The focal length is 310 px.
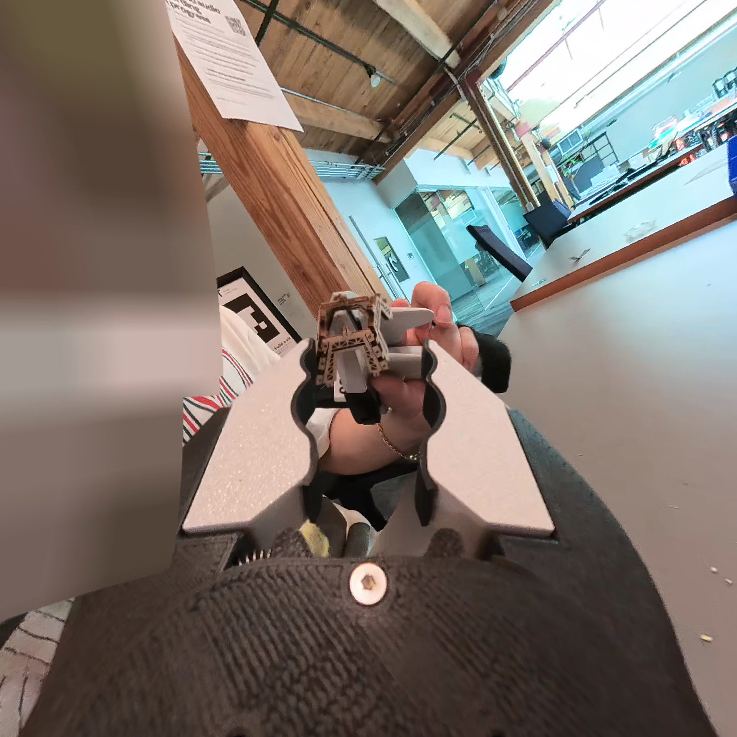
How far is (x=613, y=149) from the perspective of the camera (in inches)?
187.42

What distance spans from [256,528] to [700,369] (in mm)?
295

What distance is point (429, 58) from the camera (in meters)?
3.923

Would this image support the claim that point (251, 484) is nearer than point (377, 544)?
Yes

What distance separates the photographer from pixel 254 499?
0.066m

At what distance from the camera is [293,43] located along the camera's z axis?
2.830 meters

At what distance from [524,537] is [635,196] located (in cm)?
172.5

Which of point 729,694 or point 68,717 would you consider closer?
point 68,717

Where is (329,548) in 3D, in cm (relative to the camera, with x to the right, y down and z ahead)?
(-3.7, 17.0, 29.3)

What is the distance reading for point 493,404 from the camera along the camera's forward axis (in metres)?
0.094

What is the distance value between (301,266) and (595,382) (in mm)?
786

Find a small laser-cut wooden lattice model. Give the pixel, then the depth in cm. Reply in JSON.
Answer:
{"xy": [351, 343], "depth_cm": 13.5}

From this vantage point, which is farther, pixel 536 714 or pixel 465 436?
pixel 465 436

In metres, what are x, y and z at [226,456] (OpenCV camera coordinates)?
(-0.035, 0.022, 0.076)

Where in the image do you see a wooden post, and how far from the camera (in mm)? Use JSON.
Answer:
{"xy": [271, 179], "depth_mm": 810}

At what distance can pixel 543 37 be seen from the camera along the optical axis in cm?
424.5

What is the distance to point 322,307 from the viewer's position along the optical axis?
0.458 feet

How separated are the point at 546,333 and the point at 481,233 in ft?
3.072

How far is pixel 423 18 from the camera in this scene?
3.045m
